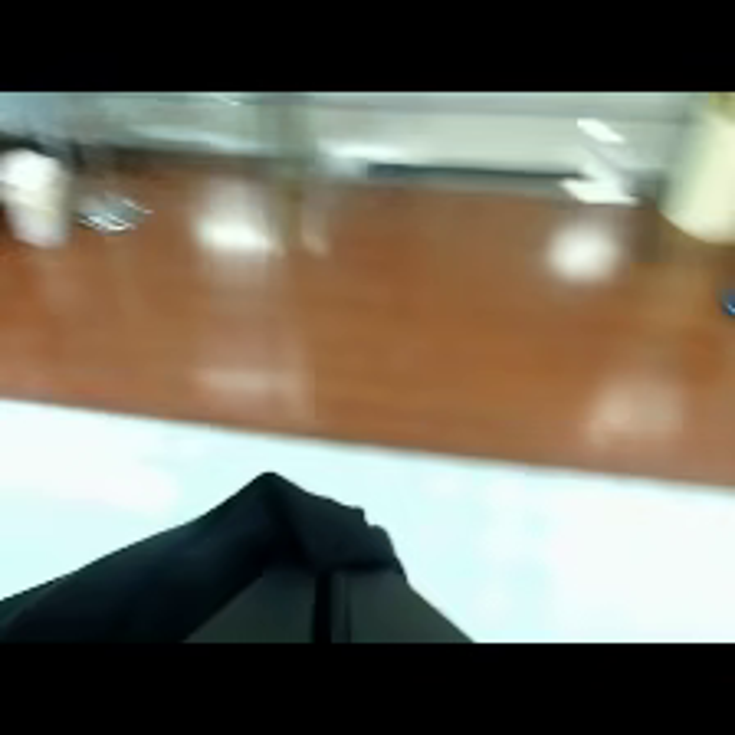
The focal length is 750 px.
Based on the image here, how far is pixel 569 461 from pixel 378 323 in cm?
34.4

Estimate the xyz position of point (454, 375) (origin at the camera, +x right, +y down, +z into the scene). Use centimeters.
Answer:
(18.0, -4.3, 99.9)

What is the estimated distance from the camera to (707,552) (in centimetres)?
77.2

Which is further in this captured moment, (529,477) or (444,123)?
(444,123)

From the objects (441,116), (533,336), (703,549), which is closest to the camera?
(703,549)

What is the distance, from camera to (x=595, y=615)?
73.4 centimetres

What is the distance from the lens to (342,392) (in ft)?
3.255

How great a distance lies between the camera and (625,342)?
1.023 metres

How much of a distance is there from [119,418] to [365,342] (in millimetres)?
351

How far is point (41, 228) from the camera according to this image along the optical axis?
132.6cm

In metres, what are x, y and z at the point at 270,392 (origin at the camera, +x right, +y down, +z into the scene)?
(-0.064, -0.022, 1.001)

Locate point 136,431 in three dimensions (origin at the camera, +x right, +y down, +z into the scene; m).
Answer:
(-0.233, 0.029, 0.958)

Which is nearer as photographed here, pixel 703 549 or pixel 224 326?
pixel 703 549

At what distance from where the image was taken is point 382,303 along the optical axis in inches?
44.10

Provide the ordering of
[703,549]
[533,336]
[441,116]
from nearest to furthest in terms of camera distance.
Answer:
[703,549] < [533,336] < [441,116]

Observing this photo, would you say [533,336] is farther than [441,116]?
No

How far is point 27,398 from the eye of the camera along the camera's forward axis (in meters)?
1.017

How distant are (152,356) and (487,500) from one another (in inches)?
20.27

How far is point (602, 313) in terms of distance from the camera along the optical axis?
1071mm

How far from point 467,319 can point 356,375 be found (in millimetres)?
195

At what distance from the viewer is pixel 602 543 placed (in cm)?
78.7

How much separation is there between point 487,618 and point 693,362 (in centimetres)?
48.8

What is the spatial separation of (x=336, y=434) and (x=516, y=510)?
0.240 meters
